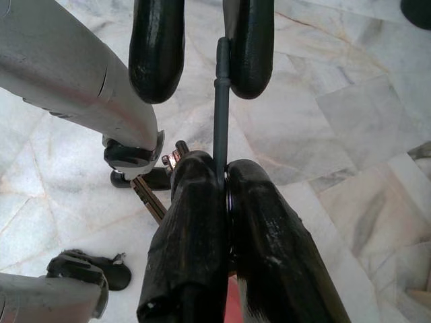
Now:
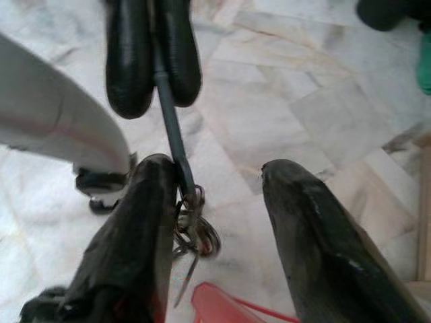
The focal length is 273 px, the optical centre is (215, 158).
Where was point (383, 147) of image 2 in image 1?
[409, 152]
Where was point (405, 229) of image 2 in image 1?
[420, 238]
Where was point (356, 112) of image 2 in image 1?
[385, 113]
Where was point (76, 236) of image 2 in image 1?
[96, 205]
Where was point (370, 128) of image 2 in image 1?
[397, 131]
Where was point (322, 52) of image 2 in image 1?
[357, 47]
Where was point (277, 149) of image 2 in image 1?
[299, 142]
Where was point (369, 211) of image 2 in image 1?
[385, 215]
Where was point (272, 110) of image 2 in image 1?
[298, 102]
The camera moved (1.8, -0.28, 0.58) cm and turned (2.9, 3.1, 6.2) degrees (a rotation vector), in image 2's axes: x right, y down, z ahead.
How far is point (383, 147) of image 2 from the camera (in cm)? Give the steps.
Same point in image 1: (409, 152)
Lens distortion: small
Without the rotation = (409, 152) rotated by (-2.9, -3.1, -6.2) degrees = (386, 146)
Disparity in x = 386 − 383 = 3 px, too small to triangulate
Estimated depth ≈ 101.2 cm
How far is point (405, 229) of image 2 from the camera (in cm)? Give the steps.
Same point in image 1: (420, 238)
Lens distortion: small
Without the rotation = (420, 238) rotated by (-2.9, -3.1, -6.2) degrees = (408, 228)
Disparity in x = 408 − 405 = 3 px, too small to triangulate
Estimated depth ≈ 90.4 cm
